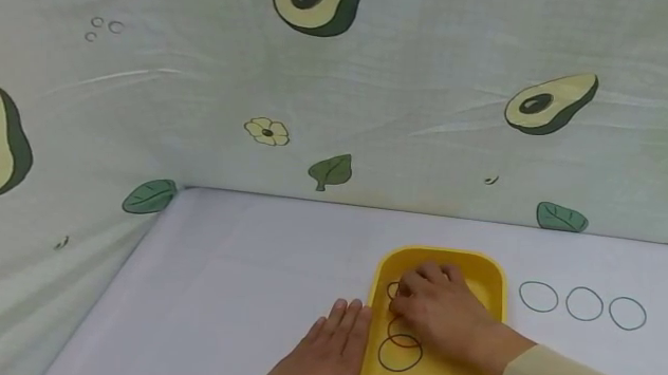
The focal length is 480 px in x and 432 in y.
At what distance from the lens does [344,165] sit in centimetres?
69.4

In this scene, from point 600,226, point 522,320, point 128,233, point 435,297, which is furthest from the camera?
point 128,233

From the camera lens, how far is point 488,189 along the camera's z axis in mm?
661

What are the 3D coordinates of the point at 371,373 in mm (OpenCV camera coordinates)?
(42, 242, 554)

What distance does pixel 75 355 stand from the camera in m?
0.643

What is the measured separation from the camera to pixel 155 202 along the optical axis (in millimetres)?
766

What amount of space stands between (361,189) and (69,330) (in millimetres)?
407

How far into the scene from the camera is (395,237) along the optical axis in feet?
2.421

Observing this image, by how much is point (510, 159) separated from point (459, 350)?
0.283 m

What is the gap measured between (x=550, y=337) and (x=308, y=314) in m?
0.332

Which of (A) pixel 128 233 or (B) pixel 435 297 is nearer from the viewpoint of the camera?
(B) pixel 435 297

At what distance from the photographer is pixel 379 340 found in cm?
58.5

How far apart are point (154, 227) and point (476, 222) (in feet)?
1.548

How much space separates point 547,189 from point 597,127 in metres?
0.133

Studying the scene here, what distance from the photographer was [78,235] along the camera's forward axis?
2.139 ft

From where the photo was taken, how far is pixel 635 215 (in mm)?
617

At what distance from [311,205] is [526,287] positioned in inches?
14.33

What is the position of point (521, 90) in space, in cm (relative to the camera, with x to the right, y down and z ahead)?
(20.2, -11.8, 50.8)

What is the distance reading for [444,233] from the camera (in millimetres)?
727

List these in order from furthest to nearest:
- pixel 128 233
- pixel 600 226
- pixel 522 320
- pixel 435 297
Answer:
pixel 128 233, pixel 600 226, pixel 522 320, pixel 435 297

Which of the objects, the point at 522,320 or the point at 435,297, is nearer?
the point at 435,297

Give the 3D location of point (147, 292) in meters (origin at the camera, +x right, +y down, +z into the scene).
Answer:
(-0.238, 0.156, 0.701)
